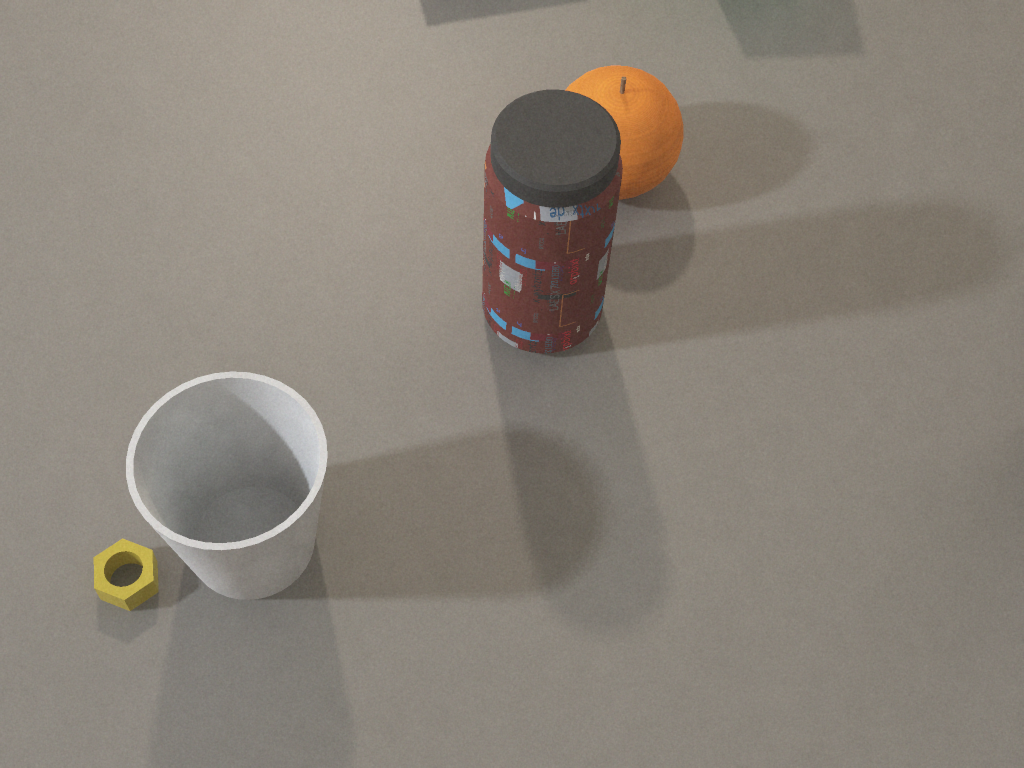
the cup at (232, 480) depth from viewpoint: 69.2 centimetres
distance to the point at (633, 8) minus distance to the point at (508, 273): 17.1 centimetres
more distant: the point at (636, 123) or the jar at (549, 219): the point at (636, 123)
the point at (964, 93) or the point at (106, 689) in front: the point at (106, 689)
direct distance the nut at (118, 559)–the jar at (549, 219): 24.5 centimetres
